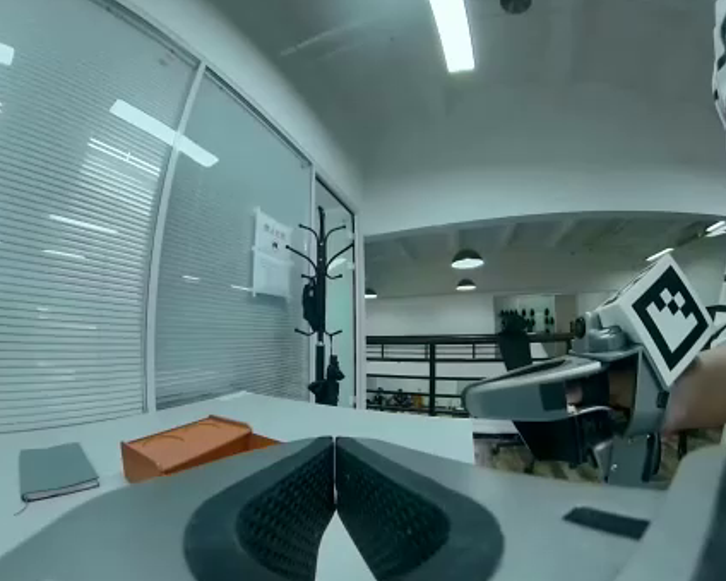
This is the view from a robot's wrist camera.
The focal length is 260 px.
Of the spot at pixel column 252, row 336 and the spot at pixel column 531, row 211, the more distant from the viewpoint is the spot at pixel column 531, row 211.
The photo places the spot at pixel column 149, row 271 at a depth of 0.77m.
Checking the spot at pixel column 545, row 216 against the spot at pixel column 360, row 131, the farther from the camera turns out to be the spot at pixel column 360, row 131.
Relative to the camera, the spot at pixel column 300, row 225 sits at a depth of 1.58m.
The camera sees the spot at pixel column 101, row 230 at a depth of 0.60m.
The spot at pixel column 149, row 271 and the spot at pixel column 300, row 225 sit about 0.96m from each other.
